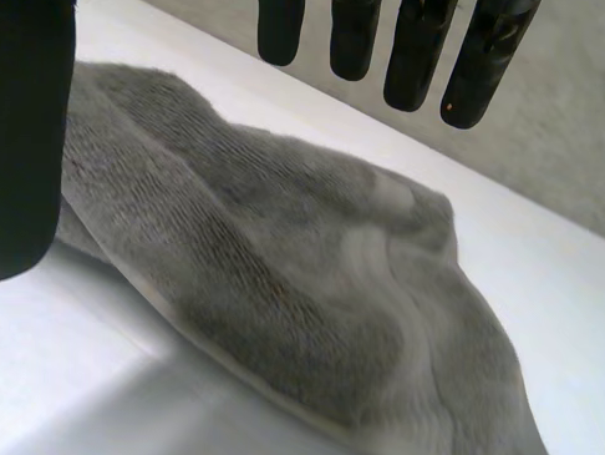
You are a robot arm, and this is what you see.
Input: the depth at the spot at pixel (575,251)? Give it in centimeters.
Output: That's 55.2 cm.
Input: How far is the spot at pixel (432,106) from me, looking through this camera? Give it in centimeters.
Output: I'd estimate 65.0 cm.
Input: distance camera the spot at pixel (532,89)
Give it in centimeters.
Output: About 59.5 cm from the camera.
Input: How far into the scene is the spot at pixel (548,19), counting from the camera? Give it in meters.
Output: The spot at pixel (548,19) sits about 0.567 m away.
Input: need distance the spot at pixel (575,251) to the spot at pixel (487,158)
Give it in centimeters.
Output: About 15.6 cm apart.
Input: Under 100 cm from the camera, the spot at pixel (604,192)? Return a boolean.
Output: true
